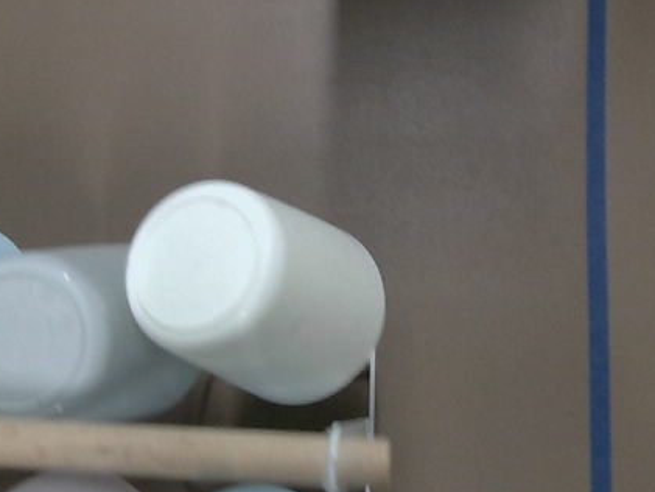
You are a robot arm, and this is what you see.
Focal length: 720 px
Between the point at (255, 355) and the point at (570, 470), the lens is nearest to the point at (255, 355).
The point at (548, 383) appears at a camera distance of 0.363 m.
The point at (495, 393) and the point at (150, 259) differ in depth, and the closer of them is the point at (150, 259).
The point at (414, 242) has a depth from the camera of 0.386 m.
The distance of the point at (618, 450) from the point at (548, 383) is about 0.045 m.
The z-distance from the camera to the point at (618, 450) is 0.352 m.
The point at (414, 242) and the point at (150, 259) are 0.186 m apart.
